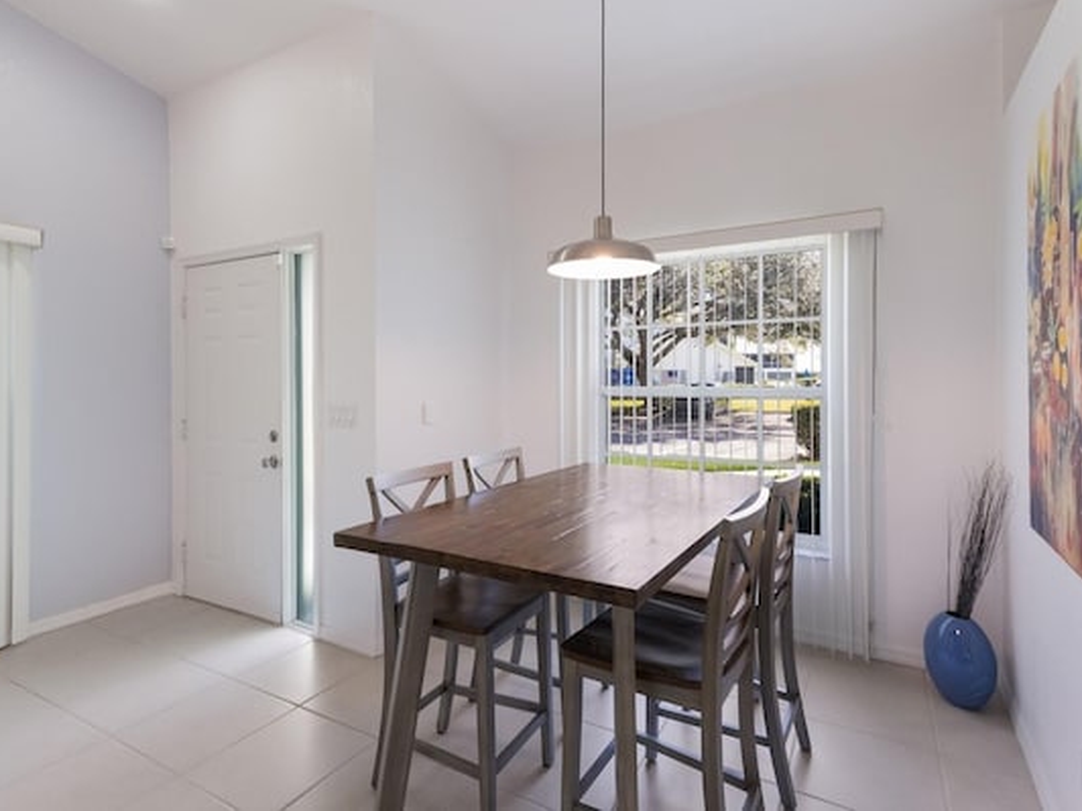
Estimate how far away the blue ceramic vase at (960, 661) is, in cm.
234.6
